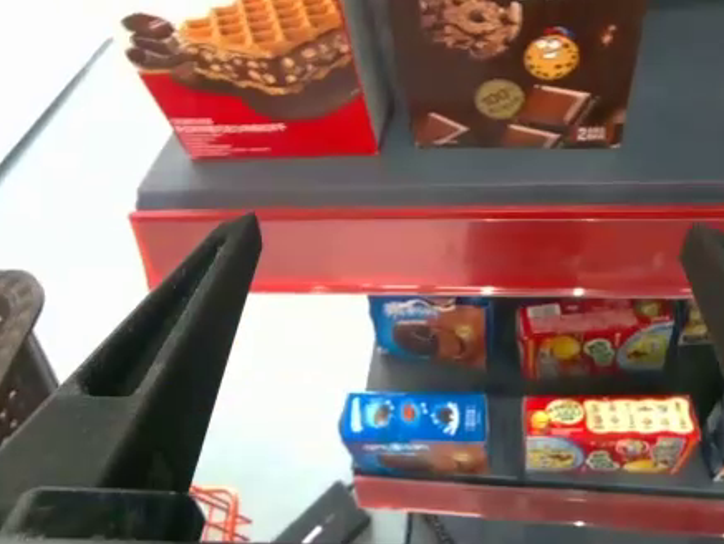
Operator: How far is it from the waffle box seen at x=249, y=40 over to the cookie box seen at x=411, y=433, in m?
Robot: 0.363 meters
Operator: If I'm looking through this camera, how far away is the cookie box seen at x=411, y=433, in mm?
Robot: 480 millimeters
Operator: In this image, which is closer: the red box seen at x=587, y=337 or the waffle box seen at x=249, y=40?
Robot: The waffle box
